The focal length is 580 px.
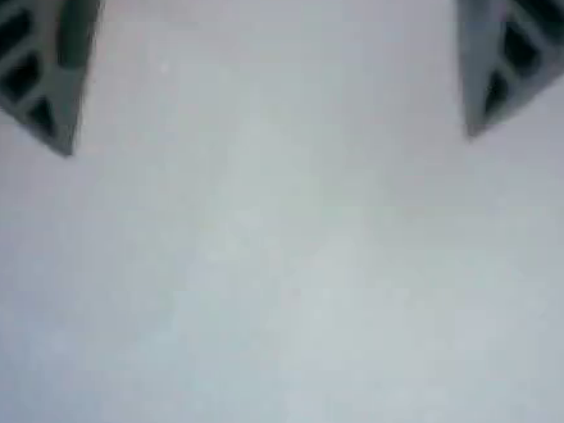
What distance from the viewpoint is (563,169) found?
0.191 m

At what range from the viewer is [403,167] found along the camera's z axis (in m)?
0.189

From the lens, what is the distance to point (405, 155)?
7.46 inches

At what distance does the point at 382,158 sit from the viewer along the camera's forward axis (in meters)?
0.189

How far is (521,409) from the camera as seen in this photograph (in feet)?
0.606
